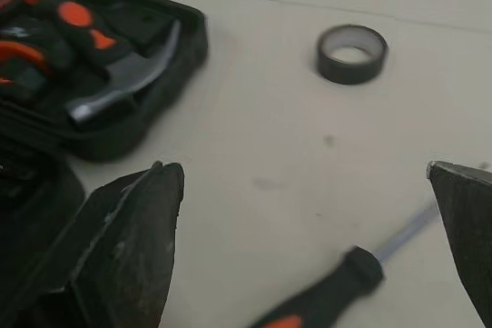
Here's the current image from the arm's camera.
Input: If you counted objects on each side of the photo's vertical midline, which side's count, right or left, would include the black tape roll?
[A] right
[B] left
Output: [A] right
Input: Would the test x > width / 2 evaluate to true for the black tape roll?
[A] yes
[B] no
Output: [A] yes
